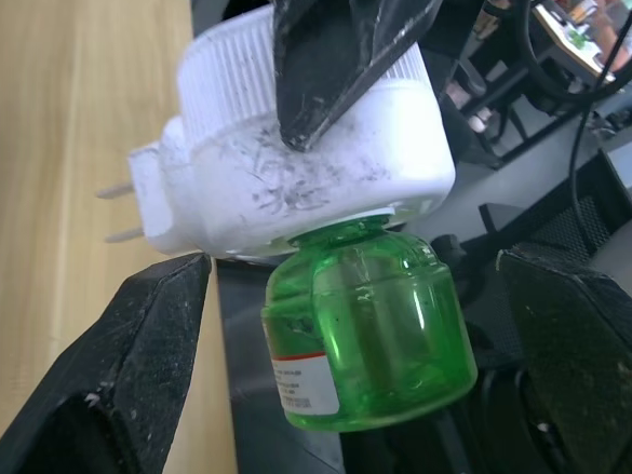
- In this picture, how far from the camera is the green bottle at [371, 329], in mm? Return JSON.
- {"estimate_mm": 84}
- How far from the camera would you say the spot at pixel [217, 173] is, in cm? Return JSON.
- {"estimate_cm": 8.9}
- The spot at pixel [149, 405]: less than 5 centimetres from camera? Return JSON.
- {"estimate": false}
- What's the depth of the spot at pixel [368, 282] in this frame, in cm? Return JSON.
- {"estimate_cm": 8.3}
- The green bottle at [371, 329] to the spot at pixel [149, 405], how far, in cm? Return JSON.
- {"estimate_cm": 4.1}
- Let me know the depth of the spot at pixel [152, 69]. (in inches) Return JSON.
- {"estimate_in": 14.5}
